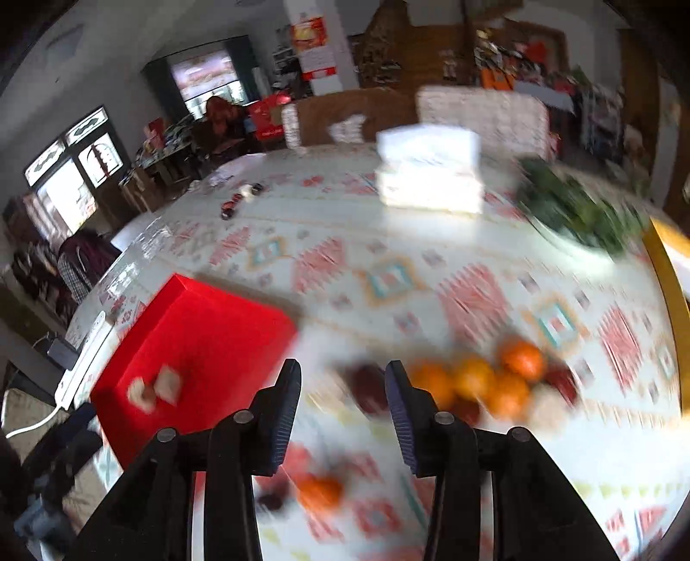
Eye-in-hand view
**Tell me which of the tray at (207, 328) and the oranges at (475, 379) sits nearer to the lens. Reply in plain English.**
From the camera's viewpoint, the closer of the tray at (207, 328) and the oranges at (475, 379) is the oranges.

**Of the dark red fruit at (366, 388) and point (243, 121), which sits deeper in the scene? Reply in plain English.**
Measured from the camera, the farther of the dark red fruit at (366, 388) and point (243, 121) is point (243, 121).

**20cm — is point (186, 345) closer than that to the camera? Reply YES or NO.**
NO

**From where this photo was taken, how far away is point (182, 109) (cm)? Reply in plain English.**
In this image, the depth of point (182, 109) is roughly 363.2cm.

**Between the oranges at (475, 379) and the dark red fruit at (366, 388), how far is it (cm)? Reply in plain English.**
The distance separating the dark red fruit at (366, 388) and the oranges at (475, 379) is roughly 7.6cm.

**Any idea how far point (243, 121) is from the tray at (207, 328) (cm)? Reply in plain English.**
The tray at (207, 328) lies at a distance from point (243, 121) of about 363.9cm.

